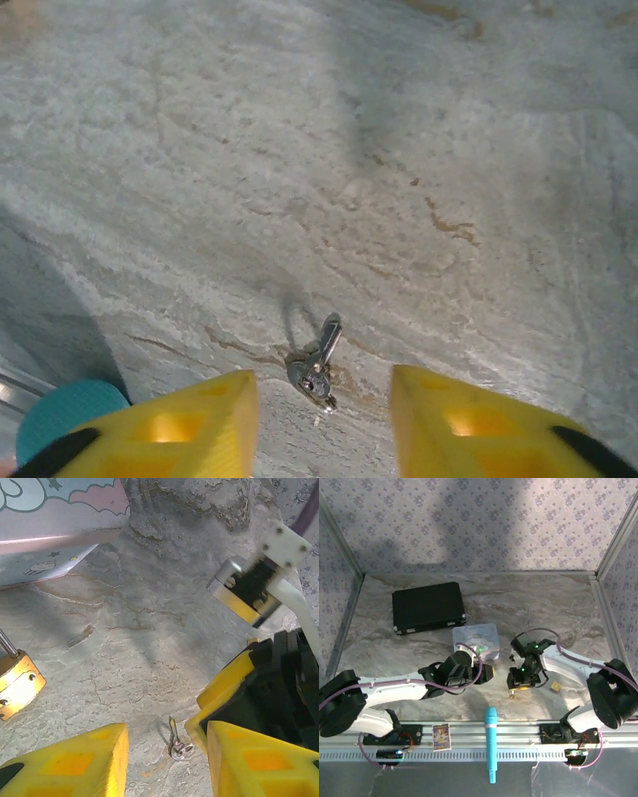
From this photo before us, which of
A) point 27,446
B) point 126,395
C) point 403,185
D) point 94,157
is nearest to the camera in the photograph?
point 403,185

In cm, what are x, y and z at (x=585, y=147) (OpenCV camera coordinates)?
(5.0, -1.7, 7.4)

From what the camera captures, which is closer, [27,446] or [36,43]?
[36,43]

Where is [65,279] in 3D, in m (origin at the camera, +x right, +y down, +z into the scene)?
(-0.098, 0.016, 0.149)

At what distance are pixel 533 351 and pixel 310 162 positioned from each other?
7.4cm

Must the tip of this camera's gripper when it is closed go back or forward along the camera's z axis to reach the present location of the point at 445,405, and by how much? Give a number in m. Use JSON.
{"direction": "back", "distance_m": 0.022}

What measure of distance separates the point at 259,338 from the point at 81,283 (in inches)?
2.92

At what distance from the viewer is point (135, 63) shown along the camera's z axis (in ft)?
0.314

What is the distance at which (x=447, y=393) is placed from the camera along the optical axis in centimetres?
7.6

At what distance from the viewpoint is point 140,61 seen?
95 mm

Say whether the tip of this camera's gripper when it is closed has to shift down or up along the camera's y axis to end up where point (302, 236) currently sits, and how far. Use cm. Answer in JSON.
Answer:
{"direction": "up", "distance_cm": 3.6}

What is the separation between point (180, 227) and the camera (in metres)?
0.117

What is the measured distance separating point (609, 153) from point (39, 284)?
0.191m

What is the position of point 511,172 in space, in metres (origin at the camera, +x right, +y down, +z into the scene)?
(0.039, -0.014, 0.080)

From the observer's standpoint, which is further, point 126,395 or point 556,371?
point 126,395

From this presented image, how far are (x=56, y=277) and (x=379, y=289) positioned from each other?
0.127 metres

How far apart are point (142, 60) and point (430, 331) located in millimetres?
101

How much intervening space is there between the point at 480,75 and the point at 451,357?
0.241 ft

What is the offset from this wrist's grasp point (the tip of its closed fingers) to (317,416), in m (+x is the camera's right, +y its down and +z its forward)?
(-0.002, 0.029, 0.046)

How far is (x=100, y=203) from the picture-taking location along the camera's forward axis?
12.3 centimetres

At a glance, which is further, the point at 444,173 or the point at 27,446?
the point at 27,446

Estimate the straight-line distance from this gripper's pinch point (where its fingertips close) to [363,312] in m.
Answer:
0.025

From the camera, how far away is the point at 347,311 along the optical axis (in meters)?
0.112

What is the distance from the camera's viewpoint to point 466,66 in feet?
0.241

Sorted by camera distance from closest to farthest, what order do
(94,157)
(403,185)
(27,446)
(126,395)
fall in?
(403,185), (94,157), (27,446), (126,395)

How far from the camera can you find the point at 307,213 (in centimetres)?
10.1

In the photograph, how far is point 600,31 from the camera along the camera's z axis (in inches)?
2.56
